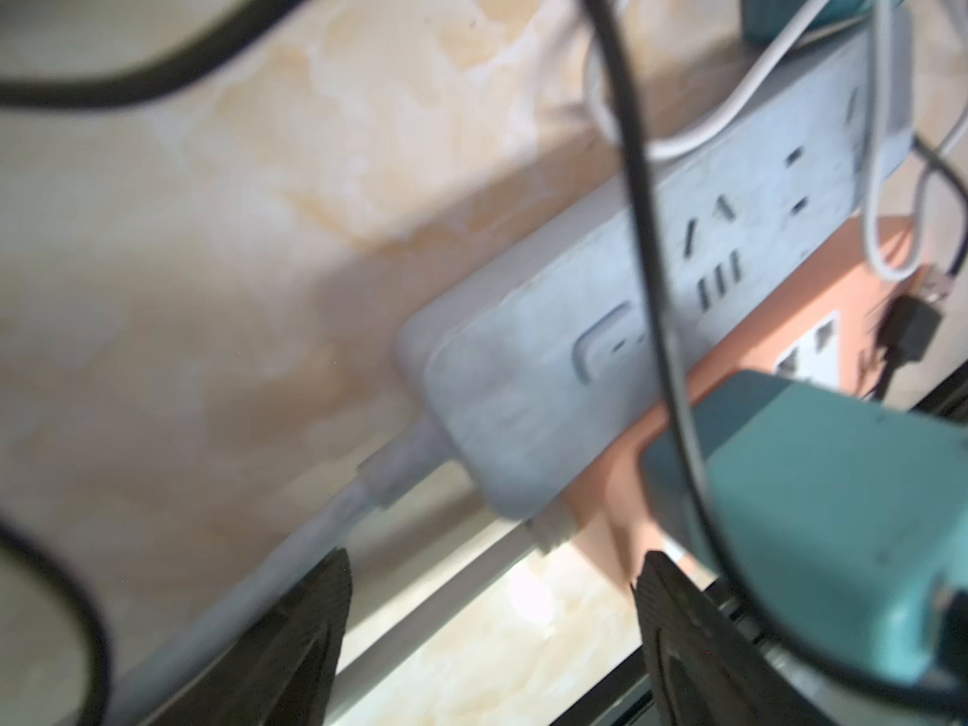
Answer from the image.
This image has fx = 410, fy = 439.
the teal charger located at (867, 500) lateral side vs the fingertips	Right
